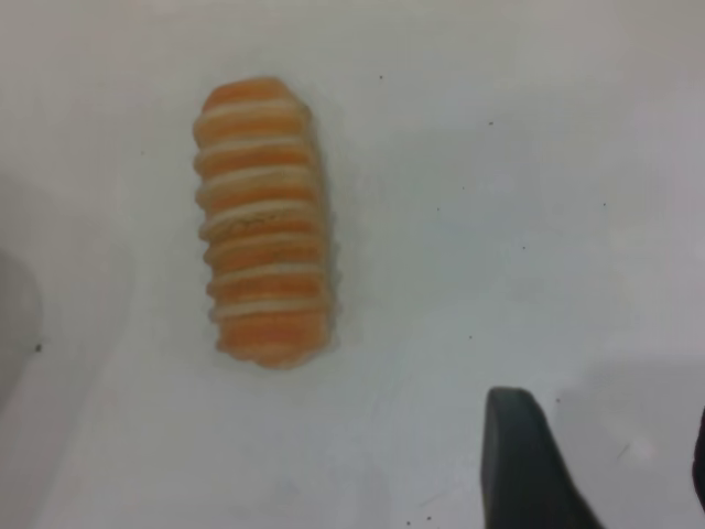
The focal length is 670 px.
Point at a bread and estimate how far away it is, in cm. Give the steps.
Pixel: (260, 193)
Endpoints: (246, 80), (278, 367)
Apparent size = √((278 - 246)² + (367 - 80)²) = 289 px
Physical size ≈ 14.7 cm
Distance from the camera = focal length · physical size / apparent size = 670 · 14.7 / 289 = 34.1 cm
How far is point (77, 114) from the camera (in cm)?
40.8
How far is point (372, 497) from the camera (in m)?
0.311
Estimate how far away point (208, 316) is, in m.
0.322
